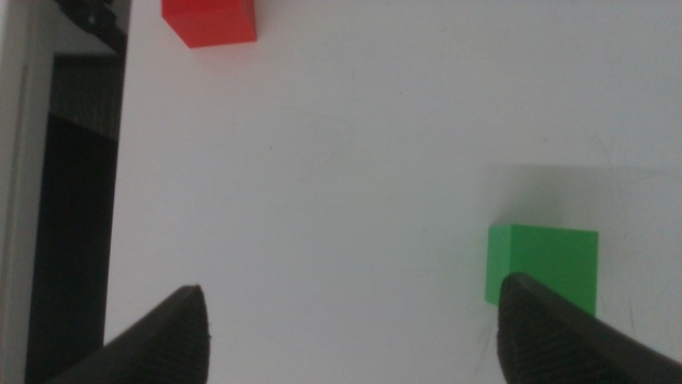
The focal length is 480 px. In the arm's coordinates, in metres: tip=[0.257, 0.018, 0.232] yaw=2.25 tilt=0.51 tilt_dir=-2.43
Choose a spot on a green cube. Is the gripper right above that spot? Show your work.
Green cube: pixel (544, 267)
Going straight down, the gripper lands at: (356, 282)
Error right in the image ≈ 0.108 m
Error up in the image ≈ 0.008 m
Image right, in the arm's axes = (cos(yaw), sin(yaw)) = (cos(2.25), sin(2.25)) = (-0.628, 0.778)
Image up, in the arm's axes = (-sin(yaw), cos(yaw)) = (-0.778, -0.628)
Move = error right · image right + error up · image up = 0.108 · (-0.628, 0.778) + 0.008 · (-0.778, -0.628) = (-0.074, 0.079) m
Goal = tip + move = (0.257, 0.018) + (-0.074, 0.079) = (0.183, 0.097) m
Distance to move = √((-0.074)² + 0.079²) = 0.108 m
Lined up (within 0.02 m)? 0.108 ≥ 0.02, so no
